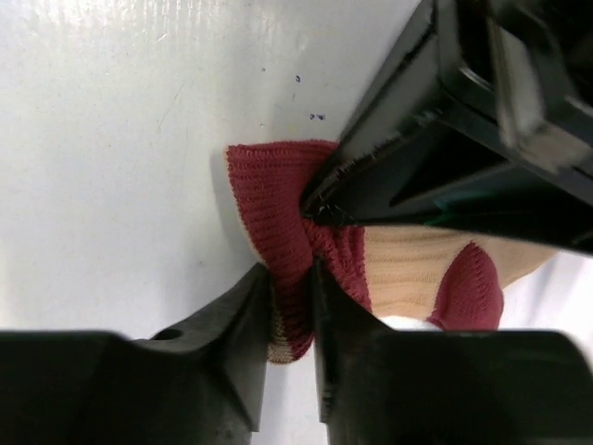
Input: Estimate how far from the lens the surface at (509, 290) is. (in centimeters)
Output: I'd estimate 21.1 cm.
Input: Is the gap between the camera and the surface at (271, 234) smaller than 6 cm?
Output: No.
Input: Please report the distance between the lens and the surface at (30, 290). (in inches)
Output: Close to 5.3 in.
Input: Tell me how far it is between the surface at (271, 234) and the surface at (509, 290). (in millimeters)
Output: About 159 mm, straight-line.
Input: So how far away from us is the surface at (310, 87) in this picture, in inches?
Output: I'd say 5.4 in.
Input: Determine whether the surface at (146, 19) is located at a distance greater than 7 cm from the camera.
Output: Yes.
